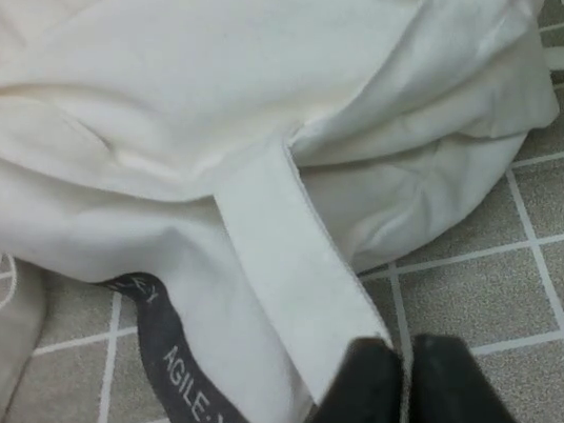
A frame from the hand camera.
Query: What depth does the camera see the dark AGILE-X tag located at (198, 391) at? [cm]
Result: 26 centimeters or so.
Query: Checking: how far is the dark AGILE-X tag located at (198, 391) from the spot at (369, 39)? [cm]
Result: Estimated: 11 centimeters.
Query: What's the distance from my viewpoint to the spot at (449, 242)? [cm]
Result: Around 31 centimeters.
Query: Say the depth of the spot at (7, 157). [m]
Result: Maybe 0.27 meters.
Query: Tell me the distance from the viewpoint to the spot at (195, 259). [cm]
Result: 27 centimeters, roughly.
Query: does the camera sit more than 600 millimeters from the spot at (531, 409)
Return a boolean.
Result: false
